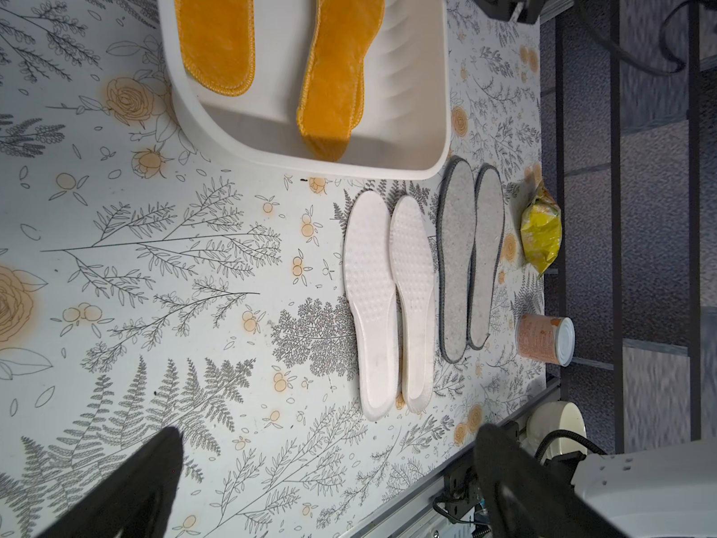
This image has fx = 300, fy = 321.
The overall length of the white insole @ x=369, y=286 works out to 226 mm.
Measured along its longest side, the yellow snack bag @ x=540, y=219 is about 136 mm.
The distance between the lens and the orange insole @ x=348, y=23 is 284 mm.
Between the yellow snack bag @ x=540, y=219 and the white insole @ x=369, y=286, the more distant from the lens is the yellow snack bag.
